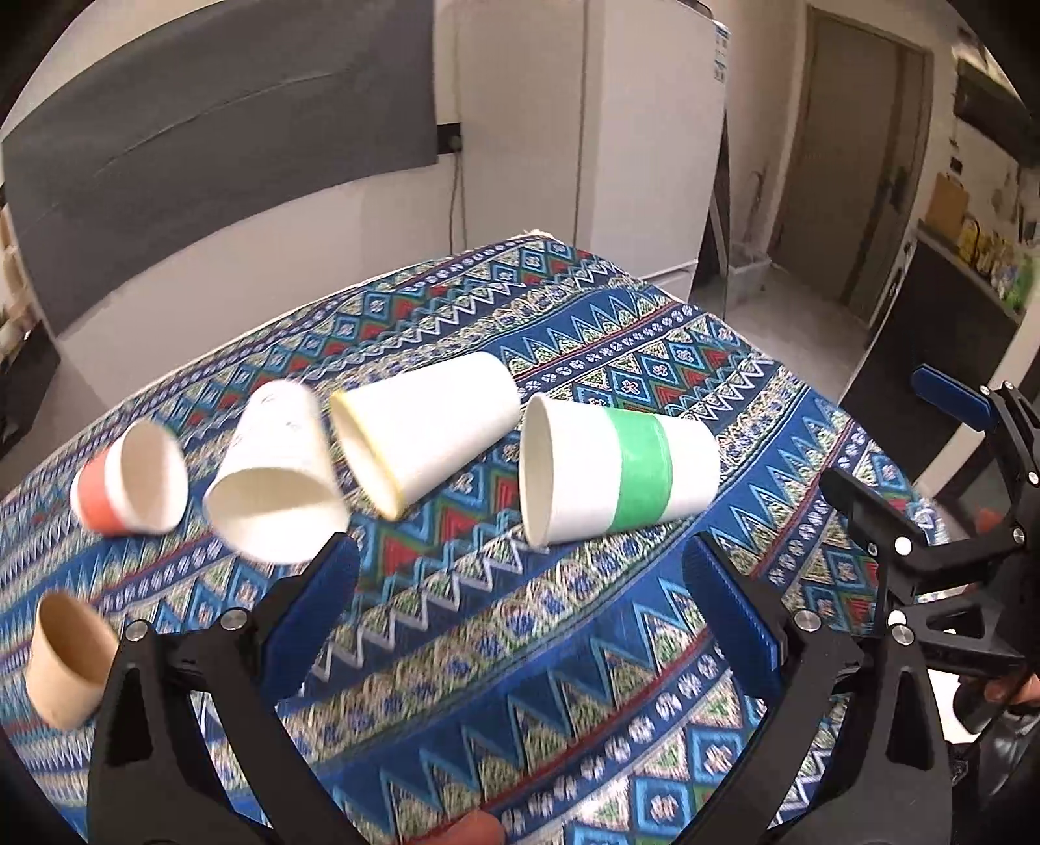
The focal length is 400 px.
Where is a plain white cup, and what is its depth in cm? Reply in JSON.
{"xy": [277, 481], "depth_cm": 17.9}
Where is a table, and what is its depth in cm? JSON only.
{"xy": [585, 683], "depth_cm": 15.2}
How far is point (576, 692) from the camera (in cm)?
14.9
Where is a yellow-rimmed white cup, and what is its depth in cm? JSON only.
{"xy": [423, 436], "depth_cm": 18.0}
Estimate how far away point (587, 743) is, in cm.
13.2
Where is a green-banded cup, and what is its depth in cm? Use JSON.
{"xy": [618, 478], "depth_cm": 16.4}
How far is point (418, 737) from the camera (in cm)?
13.2
